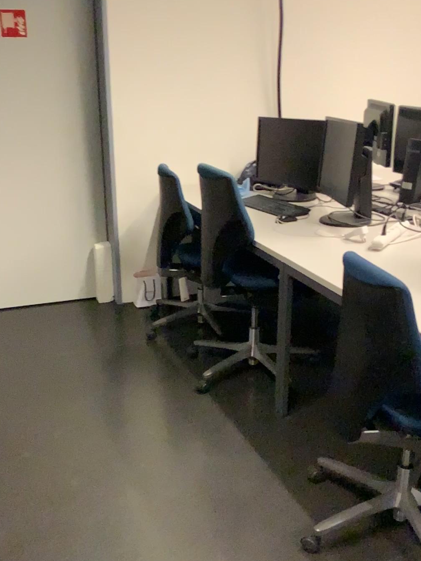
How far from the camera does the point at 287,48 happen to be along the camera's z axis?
4.13 m

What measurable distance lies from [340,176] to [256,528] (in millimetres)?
1573

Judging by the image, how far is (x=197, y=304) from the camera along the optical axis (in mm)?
3145

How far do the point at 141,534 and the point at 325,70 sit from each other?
3182 millimetres

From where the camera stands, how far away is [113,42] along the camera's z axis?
3.73 metres

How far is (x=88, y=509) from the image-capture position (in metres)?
2.27

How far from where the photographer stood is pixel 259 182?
3.83 metres

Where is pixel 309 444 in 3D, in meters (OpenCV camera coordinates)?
(0.40, 0.67, 2.68)

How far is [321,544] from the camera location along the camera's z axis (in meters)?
2.08

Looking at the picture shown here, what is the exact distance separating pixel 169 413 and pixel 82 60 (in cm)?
217

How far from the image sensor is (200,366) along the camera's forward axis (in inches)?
130

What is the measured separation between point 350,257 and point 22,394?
179cm

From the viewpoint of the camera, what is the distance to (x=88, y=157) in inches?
160

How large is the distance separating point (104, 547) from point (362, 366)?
1.01 meters

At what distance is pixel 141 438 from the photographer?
8.96ft

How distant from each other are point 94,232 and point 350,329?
8.29 feet

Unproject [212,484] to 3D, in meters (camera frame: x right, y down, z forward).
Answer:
(0.01, 0.76, 2.43)

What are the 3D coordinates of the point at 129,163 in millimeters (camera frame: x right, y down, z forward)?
(-490, -698, 3980)
